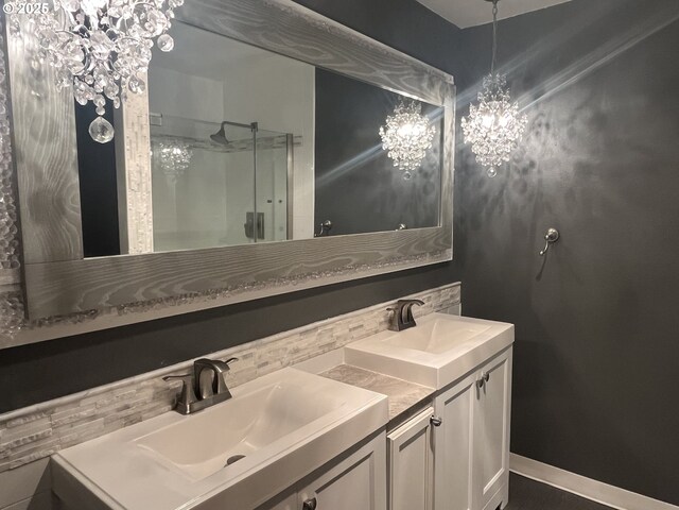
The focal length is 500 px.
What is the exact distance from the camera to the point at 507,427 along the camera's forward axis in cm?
238

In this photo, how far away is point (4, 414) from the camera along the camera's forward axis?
1104 millimetres

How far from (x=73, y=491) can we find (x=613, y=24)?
2693mm

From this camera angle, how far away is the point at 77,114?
1.17m

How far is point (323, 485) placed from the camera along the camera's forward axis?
50.3 inches

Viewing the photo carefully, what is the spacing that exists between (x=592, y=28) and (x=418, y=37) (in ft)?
2.65

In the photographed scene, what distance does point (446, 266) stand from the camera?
2785mm

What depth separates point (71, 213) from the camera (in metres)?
1.17

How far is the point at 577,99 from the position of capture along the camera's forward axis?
240cm

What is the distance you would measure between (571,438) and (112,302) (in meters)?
2.33

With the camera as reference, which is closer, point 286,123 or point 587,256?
point 286,123

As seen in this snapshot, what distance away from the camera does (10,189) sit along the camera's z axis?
3.55 feet

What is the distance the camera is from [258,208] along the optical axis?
5.37 feet

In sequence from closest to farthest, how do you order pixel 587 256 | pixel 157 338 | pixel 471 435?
pixel 157 338, pixel 471 435, pixel 587 256

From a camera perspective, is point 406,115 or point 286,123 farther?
point 406,115

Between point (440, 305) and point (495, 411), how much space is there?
655 millimetres

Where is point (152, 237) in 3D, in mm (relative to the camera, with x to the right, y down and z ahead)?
(-504, -47, 1343)

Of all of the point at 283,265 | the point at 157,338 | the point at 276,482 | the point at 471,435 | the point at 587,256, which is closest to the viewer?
the point at 276,482

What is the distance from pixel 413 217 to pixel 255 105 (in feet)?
3.63

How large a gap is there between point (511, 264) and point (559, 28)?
1190 mm

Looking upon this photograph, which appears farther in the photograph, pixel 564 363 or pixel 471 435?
pixel 564 363

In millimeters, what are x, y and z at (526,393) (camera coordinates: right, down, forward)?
(1004, 742, 2674)

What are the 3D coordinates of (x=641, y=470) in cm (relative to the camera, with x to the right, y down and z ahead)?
(143, 102, 236)
